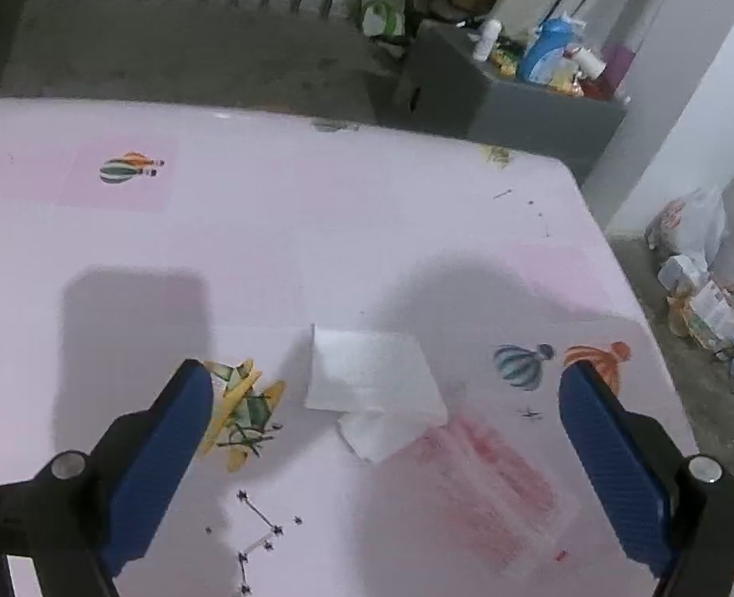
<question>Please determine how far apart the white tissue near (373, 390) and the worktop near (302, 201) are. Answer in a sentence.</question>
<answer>Taking depth into account, the white tissue near (373, 390) and the worktop near (302, 201) are 17.6 cm apart.</answer>
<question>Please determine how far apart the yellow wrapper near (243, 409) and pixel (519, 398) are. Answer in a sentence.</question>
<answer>Taking depth into account, the yellow wrapper near (243, 409) and pixel (519, 398) are 18.9 cm apart.</answer>
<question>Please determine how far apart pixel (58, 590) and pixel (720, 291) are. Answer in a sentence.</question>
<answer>Taking depth into account, pixel (58, 590) and pixel (720, 291) are 162.7 cm apart.</answer>
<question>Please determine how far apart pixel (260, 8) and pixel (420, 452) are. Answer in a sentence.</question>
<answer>Taking depth into account, pixel (260, 8) and pixel (420, 452) are 225.1 cm apart.</answer>
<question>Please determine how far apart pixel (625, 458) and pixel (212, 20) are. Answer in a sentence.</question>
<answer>Taking depth into account, pixel (625, 458) and pixel (212, 20) are 215.0 cm apart.</answer>
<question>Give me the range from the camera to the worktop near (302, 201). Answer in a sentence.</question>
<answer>Measured from the camera, the worktop near (302, 201) is 39.5 cm away.</answer>
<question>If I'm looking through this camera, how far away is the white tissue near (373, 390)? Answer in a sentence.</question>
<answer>The range from the camera to the white tissue near (373, 390) is 30.4 cm.</answer>
